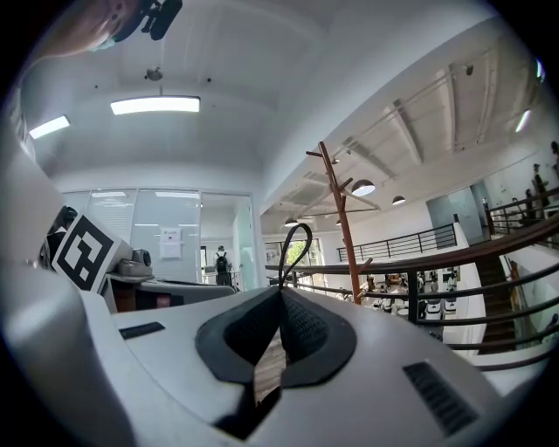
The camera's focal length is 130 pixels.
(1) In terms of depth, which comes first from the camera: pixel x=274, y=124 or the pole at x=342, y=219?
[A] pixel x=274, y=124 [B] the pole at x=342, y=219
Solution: B
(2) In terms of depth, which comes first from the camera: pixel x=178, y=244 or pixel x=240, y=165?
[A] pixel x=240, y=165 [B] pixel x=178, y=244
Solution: B
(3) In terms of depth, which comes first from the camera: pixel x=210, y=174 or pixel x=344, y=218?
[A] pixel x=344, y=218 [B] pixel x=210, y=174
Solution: A
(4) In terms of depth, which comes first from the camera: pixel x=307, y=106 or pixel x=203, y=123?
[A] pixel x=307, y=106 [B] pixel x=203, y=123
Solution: A
